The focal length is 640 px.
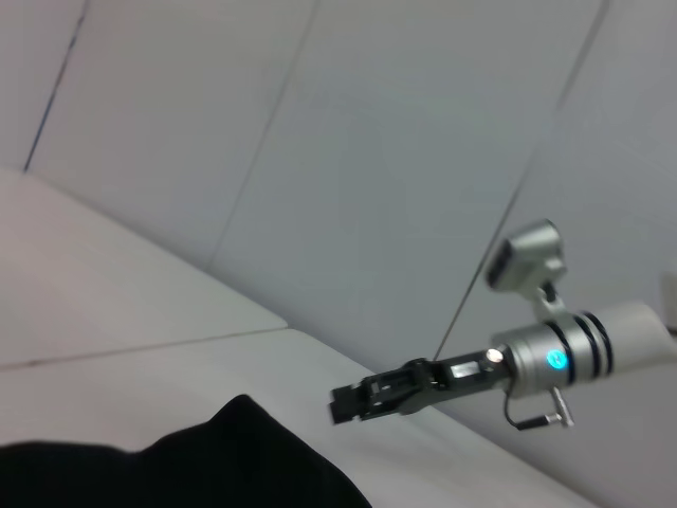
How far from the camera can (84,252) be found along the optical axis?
2.562 feet

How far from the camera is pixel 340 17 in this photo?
33.09 inches

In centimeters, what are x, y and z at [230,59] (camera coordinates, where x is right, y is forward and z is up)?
(-14.1, 89.9, 27.5)

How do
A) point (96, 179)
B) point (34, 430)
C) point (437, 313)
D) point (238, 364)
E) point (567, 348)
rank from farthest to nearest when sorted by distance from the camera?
1. point (96, 179)
2. point (437, 313)
3. point (238, 364)
4. point (567, 348)
5. point (34, 430)

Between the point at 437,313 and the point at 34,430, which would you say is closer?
the point at 34,430

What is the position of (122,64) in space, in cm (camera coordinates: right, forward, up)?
(-31.0, 96.3, 28.7)

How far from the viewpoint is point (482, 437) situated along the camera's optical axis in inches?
30.78

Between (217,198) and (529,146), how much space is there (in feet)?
1.40

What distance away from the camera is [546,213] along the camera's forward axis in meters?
0.76

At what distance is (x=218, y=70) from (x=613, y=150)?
1.724ft

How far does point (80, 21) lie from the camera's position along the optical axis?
0.98 meters

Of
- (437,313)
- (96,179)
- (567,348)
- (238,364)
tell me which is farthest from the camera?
(96,179)

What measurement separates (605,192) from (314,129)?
0.37m

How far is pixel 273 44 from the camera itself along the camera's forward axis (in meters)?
0.88

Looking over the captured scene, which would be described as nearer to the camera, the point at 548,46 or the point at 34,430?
the point at 34,430

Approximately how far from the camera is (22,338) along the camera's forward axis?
1.678ft

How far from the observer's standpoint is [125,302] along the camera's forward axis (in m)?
0.68

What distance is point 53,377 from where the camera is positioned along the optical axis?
0.48 m

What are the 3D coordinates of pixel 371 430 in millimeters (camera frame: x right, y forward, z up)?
(40, 647, -173)

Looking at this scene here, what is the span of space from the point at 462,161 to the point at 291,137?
23.4cm

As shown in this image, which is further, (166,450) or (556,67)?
(556,67)

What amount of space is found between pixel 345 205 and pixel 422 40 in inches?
8.90

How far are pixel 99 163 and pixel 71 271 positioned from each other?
1.096 ft
